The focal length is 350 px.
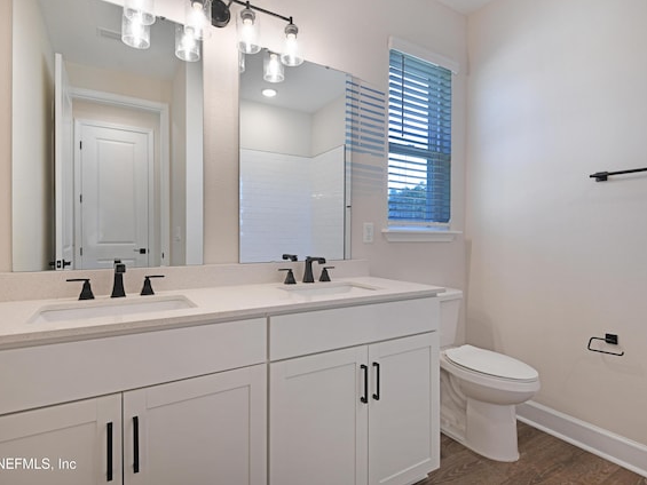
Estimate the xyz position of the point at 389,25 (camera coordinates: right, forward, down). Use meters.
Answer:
(0.40, 2.10, -1.31)

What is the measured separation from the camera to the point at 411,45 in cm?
218

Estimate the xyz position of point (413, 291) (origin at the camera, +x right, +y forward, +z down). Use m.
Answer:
(0.38, 1.48, 0.21)

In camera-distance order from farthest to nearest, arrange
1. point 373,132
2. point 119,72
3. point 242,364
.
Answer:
point 373,132 → point 119,72 → point 242,364

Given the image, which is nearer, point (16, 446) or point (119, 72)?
point (16, 446)

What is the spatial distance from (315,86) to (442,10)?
49.3 inches

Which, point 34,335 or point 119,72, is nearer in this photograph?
point 34,335

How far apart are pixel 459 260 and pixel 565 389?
0.95 m

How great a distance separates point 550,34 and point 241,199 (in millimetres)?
2039

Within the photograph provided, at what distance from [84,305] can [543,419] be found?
8.00 ft

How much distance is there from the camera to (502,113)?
2299 millimetres

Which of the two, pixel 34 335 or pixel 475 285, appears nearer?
pixel 34 335

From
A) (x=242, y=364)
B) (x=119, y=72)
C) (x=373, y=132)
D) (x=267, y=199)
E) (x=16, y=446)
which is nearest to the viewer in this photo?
(x=16, y=446)

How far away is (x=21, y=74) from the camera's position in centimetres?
121

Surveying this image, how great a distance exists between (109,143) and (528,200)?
89.1 inches

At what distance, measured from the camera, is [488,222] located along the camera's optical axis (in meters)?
2.39

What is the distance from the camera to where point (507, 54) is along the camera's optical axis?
227 centimetres

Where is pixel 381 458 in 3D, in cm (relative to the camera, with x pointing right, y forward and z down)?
(23, 140, 87)

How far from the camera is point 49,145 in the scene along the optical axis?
126 centimetres

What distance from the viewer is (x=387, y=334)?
55.5 inches

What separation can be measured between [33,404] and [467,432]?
1928mm

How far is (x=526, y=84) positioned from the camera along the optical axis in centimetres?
217

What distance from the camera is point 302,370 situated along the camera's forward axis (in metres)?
1.20
